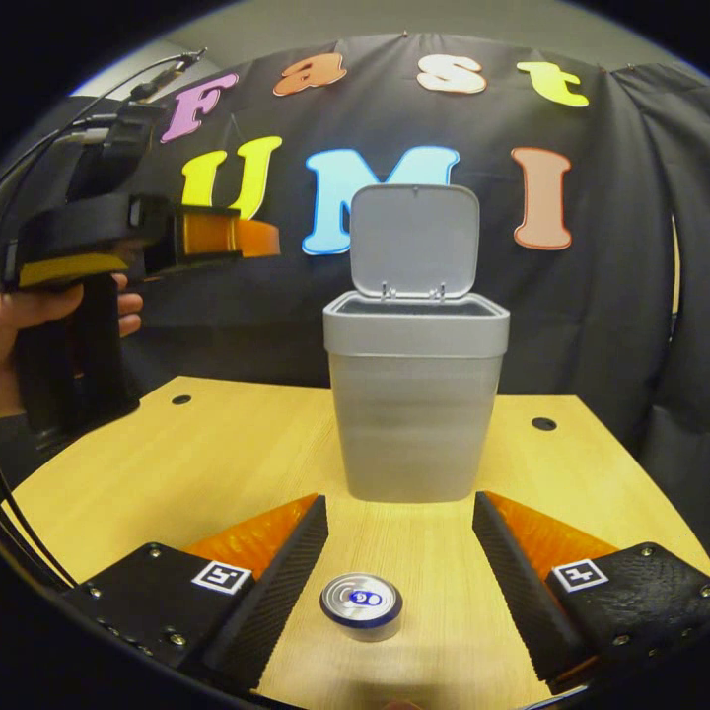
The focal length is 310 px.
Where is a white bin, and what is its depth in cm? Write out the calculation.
Location: (416, 331)
Edges: (324, 343), (507, 343)
Size in the image = 507 - 324 = 183 px
Real size ~ 17.5 cm
Depth = focal length * real size / size in the image = 310 * 17.5 / 183 = 29.6 cm
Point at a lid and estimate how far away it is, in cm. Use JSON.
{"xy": [411, 220], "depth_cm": 41.4}
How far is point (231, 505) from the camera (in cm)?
33.0
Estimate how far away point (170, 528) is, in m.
0.263
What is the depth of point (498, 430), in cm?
54.9
